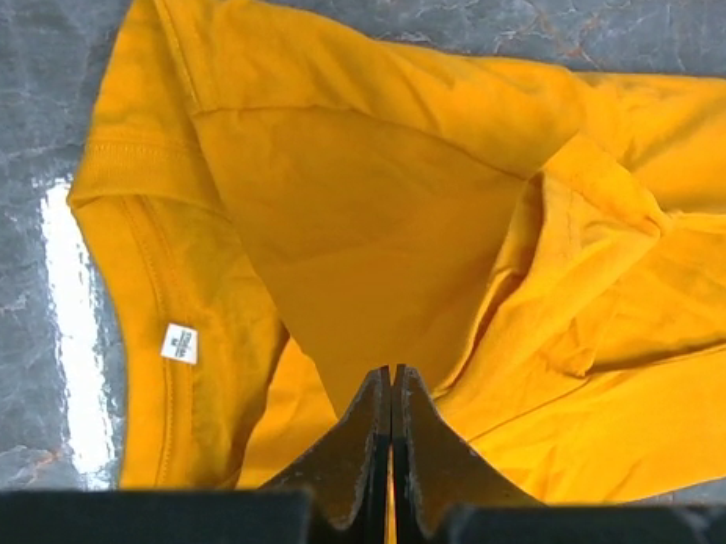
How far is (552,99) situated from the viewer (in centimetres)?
29.0

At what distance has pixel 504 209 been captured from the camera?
0.921ft

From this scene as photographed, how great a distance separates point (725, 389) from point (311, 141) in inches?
11.45

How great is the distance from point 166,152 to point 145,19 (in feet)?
0.163

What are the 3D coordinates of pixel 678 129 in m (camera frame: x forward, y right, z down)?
(0.317, 0.166, -0.075)

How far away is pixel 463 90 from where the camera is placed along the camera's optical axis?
0.900 ft

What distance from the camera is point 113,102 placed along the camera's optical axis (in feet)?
0.785

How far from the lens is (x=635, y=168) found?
30.9 centimetres

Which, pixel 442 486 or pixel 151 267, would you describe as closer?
pixel 442 486

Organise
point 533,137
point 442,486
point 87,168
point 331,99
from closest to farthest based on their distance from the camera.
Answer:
point 442,486 < point 87,168 < point 331,99 < point 533,137

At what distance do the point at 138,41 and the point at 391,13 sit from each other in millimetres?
105

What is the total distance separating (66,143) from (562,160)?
189 millimetres

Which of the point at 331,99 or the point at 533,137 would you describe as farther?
the point at 533,137

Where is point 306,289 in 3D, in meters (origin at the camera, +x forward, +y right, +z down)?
(0.258, -0.023, 0.007)

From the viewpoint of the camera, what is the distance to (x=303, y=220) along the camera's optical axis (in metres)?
0.261

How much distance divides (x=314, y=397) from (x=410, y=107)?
0.441ft

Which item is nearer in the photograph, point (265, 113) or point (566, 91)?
point (265, 113)

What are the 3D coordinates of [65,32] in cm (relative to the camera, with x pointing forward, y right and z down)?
(23.8, -11.0, -8.9)

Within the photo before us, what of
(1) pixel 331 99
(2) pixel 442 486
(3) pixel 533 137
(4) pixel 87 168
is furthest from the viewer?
(3) pixel 533 137

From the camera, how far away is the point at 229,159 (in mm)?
251

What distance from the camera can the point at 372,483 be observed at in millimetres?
81

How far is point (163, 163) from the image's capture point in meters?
0.244

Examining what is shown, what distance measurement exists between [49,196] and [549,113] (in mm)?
218
